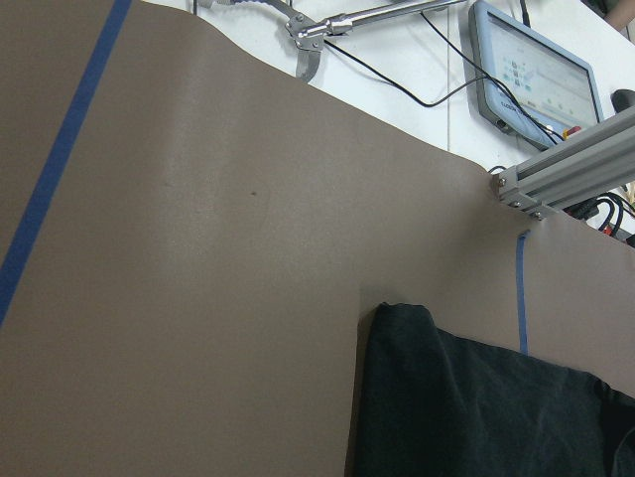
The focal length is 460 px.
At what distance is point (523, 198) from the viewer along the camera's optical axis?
0.452 m

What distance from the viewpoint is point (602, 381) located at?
448mm

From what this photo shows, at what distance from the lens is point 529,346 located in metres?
0.426

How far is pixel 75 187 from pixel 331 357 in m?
0.195

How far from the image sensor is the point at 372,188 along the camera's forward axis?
0.387 m

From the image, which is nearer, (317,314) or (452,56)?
(317,314)

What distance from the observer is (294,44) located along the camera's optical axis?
539mm

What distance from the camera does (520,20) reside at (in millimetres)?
831

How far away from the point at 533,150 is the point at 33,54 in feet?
2.226

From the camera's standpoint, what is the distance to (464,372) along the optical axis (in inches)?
14.07

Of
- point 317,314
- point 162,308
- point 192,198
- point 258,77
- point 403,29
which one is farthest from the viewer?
point 403,29

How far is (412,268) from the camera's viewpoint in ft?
1.255

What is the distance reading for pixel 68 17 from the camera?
0.982ft

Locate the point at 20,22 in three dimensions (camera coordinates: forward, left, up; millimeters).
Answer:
(282, 184, 135)

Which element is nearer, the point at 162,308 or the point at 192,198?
the point at 162,308

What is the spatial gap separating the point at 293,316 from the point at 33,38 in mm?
240

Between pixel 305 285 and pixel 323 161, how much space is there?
0.346 feet

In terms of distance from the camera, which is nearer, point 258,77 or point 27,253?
point 27,253

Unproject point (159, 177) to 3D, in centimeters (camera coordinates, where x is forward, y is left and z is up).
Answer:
(29.7, 10.2, 4.1)

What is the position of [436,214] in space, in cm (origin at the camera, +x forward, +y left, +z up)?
(41.6, -10.6, 2.4)

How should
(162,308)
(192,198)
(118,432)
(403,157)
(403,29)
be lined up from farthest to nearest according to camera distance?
(403,29)
(403,157)
(192,198)
(162,308)
(118,432)

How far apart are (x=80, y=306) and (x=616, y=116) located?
0.413 meters

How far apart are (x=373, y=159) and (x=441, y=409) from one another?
20.6 centimetres
